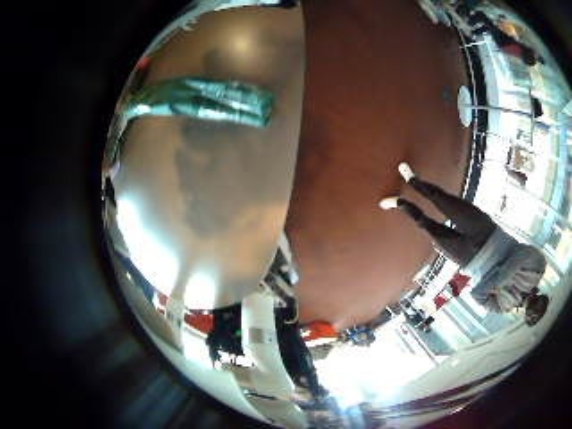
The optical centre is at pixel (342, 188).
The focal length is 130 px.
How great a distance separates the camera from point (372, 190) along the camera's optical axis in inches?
43.73

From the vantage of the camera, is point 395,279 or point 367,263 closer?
point 367,263

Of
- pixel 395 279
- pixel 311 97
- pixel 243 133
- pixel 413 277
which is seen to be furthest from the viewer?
pixel 413 277

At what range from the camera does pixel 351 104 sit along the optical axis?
2.600ft

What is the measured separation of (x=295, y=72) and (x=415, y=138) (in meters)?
1.288

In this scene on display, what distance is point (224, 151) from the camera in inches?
4.18

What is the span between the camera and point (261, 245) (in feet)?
0.531

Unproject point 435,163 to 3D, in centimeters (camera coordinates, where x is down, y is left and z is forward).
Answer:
(-29.6, -107.0, 136.3)

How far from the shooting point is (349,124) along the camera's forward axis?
0.840 meters

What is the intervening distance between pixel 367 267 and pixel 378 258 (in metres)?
0.174

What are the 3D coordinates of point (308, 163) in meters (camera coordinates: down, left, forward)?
(-0.162, 0.225, 0.831)

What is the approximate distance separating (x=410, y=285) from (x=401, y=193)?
9.984 ft

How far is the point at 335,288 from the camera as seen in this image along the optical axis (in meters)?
1.441

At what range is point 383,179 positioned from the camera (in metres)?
1.119

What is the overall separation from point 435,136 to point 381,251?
56.91 inches

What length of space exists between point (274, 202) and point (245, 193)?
0.115ft

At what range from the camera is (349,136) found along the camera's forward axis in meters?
0.872

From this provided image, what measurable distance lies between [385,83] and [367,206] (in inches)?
39.64

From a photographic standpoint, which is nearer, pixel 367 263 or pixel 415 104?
pixel 415 104

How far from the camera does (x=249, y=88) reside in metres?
0.078

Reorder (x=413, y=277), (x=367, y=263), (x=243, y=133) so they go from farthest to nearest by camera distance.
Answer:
(x=413, y=277) → (x=367, y=263) → (x=243, y=133)

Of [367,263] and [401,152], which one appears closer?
[401,152]

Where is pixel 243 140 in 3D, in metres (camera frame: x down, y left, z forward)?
(-0.049, 0.101, 0.111)
